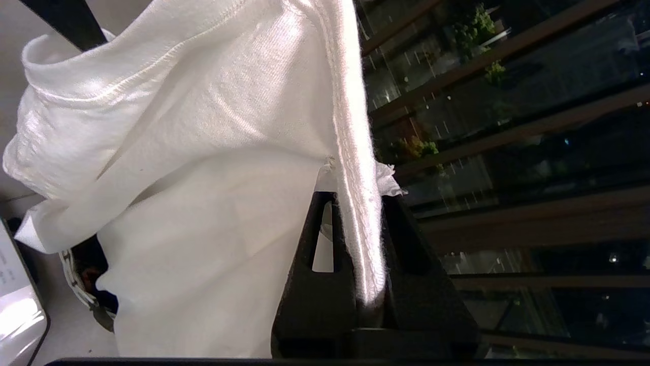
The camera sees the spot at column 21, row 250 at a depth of 57.6 centimetres.
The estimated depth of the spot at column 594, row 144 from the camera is 50.0 centimetres.
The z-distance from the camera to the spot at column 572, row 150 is 51.9 centimetres.
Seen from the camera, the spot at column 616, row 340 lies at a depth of 52.9 centimetres.
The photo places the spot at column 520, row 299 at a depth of 61.7 centimetres.
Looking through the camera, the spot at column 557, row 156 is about 53.4 centimetres away.
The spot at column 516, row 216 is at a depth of 56.5 centimetres.
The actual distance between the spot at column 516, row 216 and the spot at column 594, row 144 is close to 15.7 centimetres.
